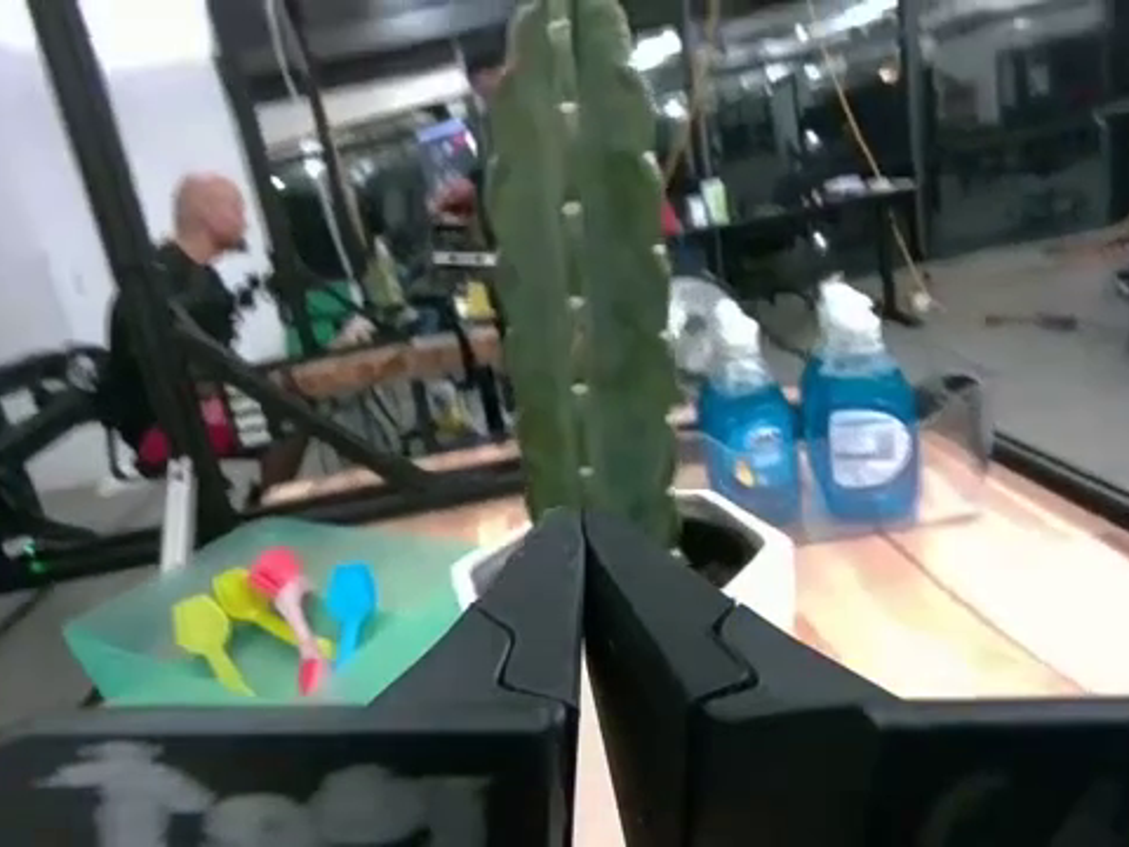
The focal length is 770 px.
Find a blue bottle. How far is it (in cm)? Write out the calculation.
Position in the image: (746, 415)
Edge pixels: (697, 414), (796, 414)
Size in the image = 796 − 697 = 99 px
Actual size ≈ 7.6 cm
Depth = focal length × actual size / size in the image = 770 × 7.6 / 99 = 59.1 cm
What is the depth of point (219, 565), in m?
0.63
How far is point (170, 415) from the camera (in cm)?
75.2
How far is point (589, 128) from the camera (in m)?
0.26
